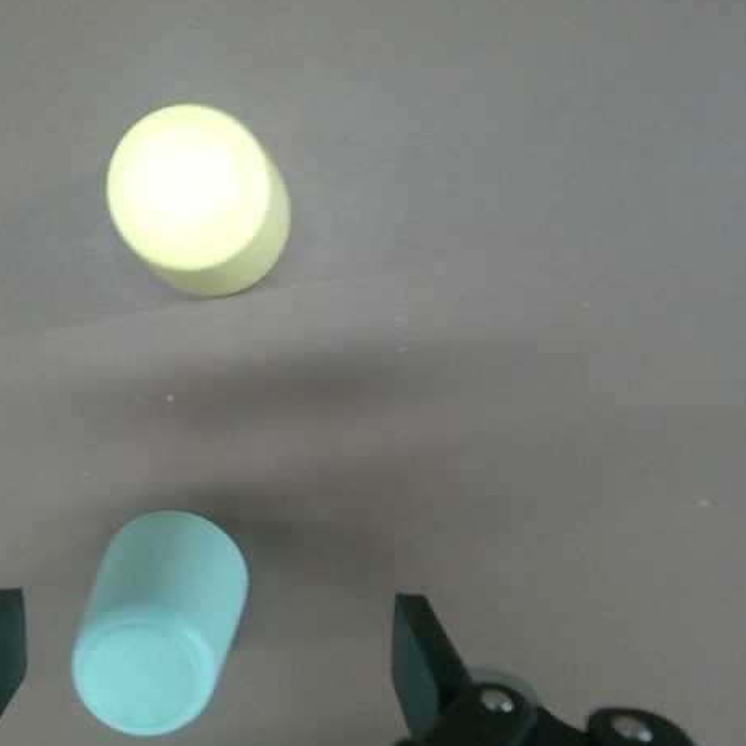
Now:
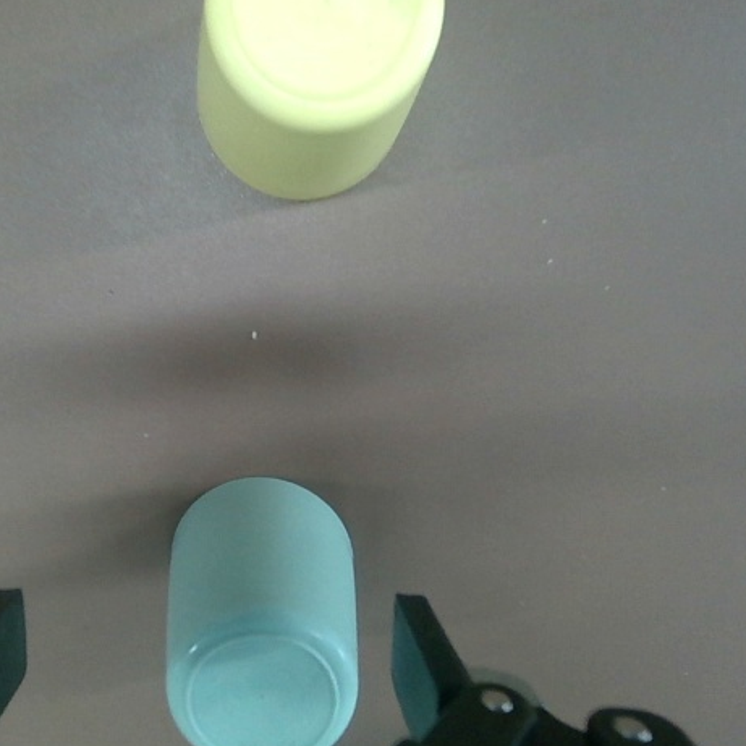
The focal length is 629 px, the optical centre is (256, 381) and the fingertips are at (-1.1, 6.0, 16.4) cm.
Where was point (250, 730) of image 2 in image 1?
[131, 702]
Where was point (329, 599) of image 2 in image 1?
[204, 606]
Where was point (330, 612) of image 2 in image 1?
[203, 615]
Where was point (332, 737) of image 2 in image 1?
[193, 711]
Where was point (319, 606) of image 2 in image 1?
[193, 610]
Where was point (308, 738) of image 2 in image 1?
[173, 710]
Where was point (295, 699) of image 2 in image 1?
[165, 681]
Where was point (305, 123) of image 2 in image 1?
[177, 266]
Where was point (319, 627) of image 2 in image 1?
[189, 626]
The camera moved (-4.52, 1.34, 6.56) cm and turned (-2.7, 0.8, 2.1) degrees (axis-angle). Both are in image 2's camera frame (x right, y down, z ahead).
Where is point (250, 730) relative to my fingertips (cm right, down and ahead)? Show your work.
In image 1: (131, 702)
Lens distortion: small
Corrected for the turn = (131, 702) rotated by (2.7, -0.8, -2.1) degrees = (136, 671)
Disparity in x = 136 − 250 = -114 px
Pixels from centre = 136 − 256 = -120 px
Depth = (focal length × move right − pixels from centre × move ahead) ÷ disparity = (629 × (-4.52) − (-120) × 6.56) ÷ (-114) = (-2843.08 − (-787.2)) ÷ (-114) = -2055.88 ÷ (-114) = 18.0 cm
Right of the camera = (x − centre x) × depth ÷ focal length = (250 − 256) × 18.0 ÷ 629 = -0.2 cm
Down from the camera = (y − centre y) × depth ÷ focal length = (730 − 381) × 18.0 ÷ 629 = 10.0 cm
Offset = (right, down, depth) − fingertips = (-0.2, 10.0, 18.0) − (-1.1, 6.0, 16.4) = (0.9, 4.0, 1.6) cm
Between the fingers? no
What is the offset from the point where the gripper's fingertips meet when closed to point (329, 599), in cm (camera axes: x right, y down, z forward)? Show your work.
In image 1: (204, 606)
Lens distortion: small
Corrected for the turn = (204, 606) rotated by (2.7, -0.8, -2.1) degrees = (204, 575)
Disparity in x = 204 − 329 = -125 px
Pixels from centre = 204 − 256 = -52 px
Depth = (focal length × move right − pixels from centre × move ahead) ÷ disparity = (629 × (-4.52) − (-52) × 6.56) ÷ (-125) = (-2843.08 − (-341.12)) ÷ (-125) = -2501.96 ÷ (-125) = 20.0 cm
Right of the camera = (x − centre x) × depth ÷ focal length = (329 − 256) × 20.0 ÷ 629 = 2.3 cm
Down from the camera = (y − centre y) × depth ÷ focal length = (599 − 381) × 20.0 ÷ 629 = 6.9 cm
Offset = (right, down, depth) − fingertips = (2.3, 6.9, 20.0) − (-1.1, 6.0, 16.4) = (3.4, 0.9, 3.6) cm
Between the fingers? no
